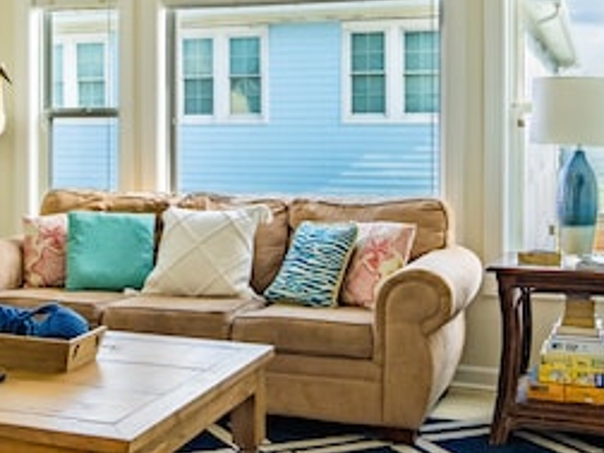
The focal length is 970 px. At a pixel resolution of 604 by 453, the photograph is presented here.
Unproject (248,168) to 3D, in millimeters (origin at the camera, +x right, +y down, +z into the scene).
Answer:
(-275, -292, 4902)

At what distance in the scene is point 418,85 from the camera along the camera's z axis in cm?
455

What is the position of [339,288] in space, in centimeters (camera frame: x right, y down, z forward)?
(15, 25, 401)

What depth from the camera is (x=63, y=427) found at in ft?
7.40

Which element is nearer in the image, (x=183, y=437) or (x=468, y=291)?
(x=183, y=437)

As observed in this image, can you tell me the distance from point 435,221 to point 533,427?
94cm

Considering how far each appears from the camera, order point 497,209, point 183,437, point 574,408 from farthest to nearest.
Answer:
1. point 497,209
2. point 574,408
3. point 183,437

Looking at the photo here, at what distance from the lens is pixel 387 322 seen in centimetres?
359

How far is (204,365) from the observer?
114 inches

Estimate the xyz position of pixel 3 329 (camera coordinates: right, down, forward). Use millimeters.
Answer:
(-884, 305, 2843)

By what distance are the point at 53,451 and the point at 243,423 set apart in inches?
36.3

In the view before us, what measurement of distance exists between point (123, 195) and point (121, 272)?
542 millimetres

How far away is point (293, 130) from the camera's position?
15.8 ft

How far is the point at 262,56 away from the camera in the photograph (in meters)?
4.80

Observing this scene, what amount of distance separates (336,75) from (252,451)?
2.16 metres

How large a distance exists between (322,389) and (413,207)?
97 centimetres

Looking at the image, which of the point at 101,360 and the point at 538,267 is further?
the point at 538,267

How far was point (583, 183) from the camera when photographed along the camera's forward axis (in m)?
3.78

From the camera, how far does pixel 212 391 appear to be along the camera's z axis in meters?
2.66

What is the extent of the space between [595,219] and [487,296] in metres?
0.74

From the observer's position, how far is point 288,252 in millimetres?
4224

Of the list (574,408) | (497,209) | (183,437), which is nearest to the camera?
(183,437)

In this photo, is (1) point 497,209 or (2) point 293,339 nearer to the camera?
(2) point 293,339
